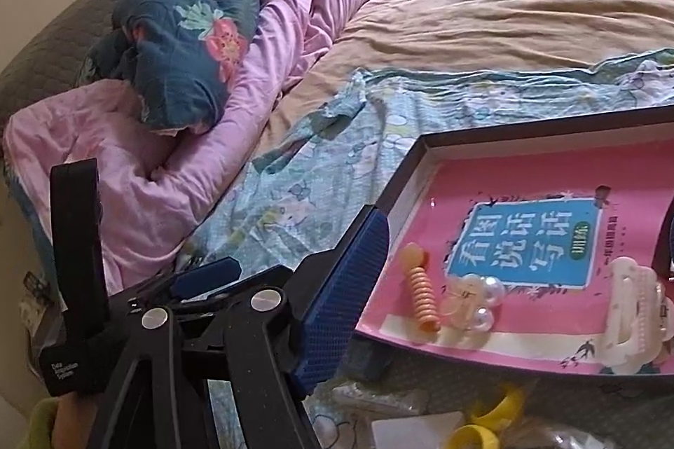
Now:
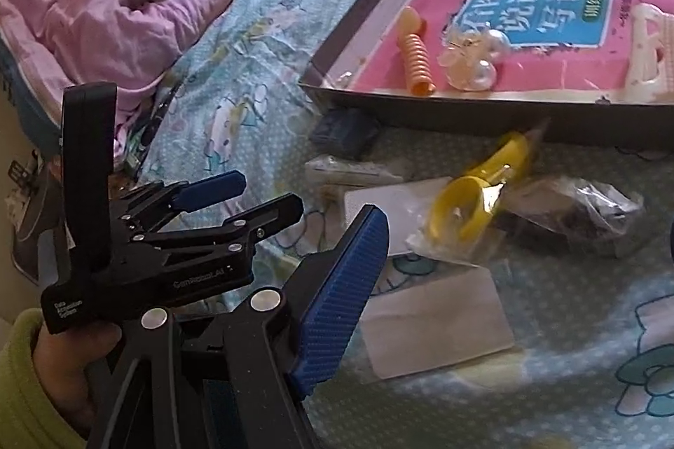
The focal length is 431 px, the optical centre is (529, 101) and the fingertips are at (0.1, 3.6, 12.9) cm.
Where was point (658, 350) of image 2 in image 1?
out of view
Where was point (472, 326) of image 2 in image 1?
out of view
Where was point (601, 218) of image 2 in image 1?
out of view
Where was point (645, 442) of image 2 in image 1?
out of view
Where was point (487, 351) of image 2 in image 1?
out of view
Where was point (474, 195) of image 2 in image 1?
[479, 442]
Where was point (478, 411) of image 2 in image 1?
out of view
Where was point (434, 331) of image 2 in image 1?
out of view
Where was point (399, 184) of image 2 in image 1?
[416, 416]
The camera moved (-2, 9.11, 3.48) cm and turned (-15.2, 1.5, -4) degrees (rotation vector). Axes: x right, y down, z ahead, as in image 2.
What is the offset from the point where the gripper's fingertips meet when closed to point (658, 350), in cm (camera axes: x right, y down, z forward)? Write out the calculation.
Same point in image 1: out of view, so can't triangulate
Depth: about 14.6 cm
Right of the camera: about 5.2 cm
Down from the camera: about 10.0 cm
Offset = (right, down, depth) - fingertips = (5.2, 10.0, 14.6) - (0.1, 3.6, 12.9) = (5.1, 6.4, 1.7) cm
If I closed now, would that point be between the fingertips? no
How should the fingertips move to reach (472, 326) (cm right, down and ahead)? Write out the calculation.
Same point in image 1: out of view, so can't triangulate
Depth: about 17.2 cm
Right of the camera: about -2.5 cm
Down from the camera: about 10.0 cm
Offset = (right, down, depth) - fingertips = (-2.5, 10.0, 17.2) - (0.1, 3.6, 12.9) = (-2.6, 6.4, 4.3) cm
If I closed now, would that point be between the fingertips? no
